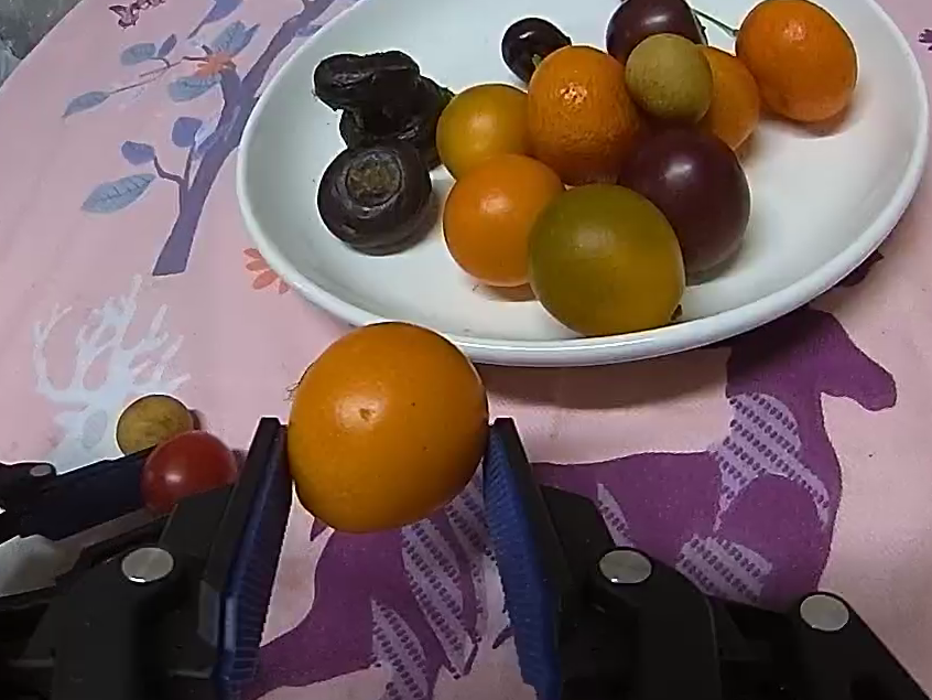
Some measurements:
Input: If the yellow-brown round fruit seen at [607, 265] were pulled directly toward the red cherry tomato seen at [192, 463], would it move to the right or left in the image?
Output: left
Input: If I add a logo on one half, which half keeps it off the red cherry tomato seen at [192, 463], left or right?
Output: right
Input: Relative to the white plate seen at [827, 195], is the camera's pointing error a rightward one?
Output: no
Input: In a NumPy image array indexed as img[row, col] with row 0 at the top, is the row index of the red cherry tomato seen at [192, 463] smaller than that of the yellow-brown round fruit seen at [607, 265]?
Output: no
